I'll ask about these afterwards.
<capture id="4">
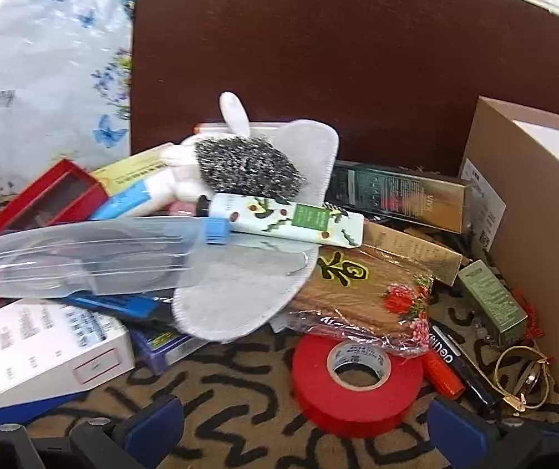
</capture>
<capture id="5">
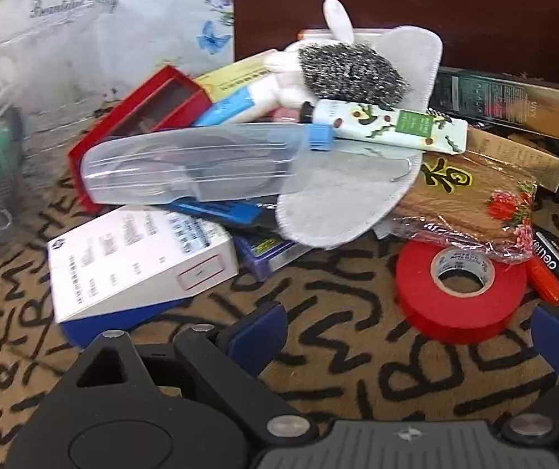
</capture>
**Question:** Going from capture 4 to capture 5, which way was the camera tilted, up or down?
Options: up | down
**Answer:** down

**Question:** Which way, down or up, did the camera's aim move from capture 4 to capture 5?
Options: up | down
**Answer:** down

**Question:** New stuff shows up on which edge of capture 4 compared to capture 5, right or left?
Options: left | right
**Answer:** right

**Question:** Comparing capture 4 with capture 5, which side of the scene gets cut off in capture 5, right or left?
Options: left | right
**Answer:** right

